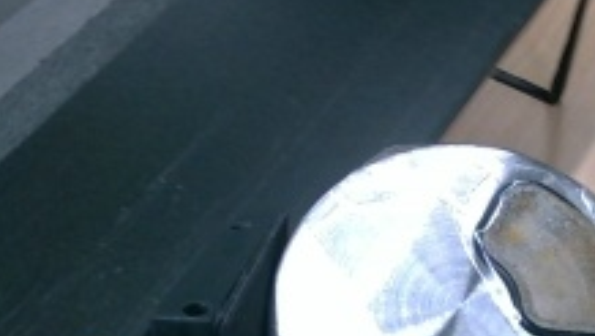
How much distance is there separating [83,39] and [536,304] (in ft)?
6.599

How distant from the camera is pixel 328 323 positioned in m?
0.085

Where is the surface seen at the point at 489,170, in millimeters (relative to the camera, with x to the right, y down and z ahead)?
(30, 0, 91)

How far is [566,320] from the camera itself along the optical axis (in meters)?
0.078

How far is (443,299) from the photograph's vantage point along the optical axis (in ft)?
0.269

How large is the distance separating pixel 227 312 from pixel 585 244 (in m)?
0.053

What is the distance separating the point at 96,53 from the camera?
1890 mm

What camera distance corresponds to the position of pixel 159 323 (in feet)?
0.250

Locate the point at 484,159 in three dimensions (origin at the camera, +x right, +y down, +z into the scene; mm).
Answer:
(30, -1, 92)

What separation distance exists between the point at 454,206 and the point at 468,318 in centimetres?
1.7

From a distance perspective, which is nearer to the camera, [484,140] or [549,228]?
[549,228]

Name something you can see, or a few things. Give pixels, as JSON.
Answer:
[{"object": "shelf", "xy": [222, 91]}]

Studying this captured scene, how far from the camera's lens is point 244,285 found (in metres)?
0.083

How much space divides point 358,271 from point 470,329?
18 mm

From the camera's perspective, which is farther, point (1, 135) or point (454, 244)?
point (1, 135)

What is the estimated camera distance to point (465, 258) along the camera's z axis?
0.084m

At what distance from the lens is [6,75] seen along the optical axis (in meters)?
1.911
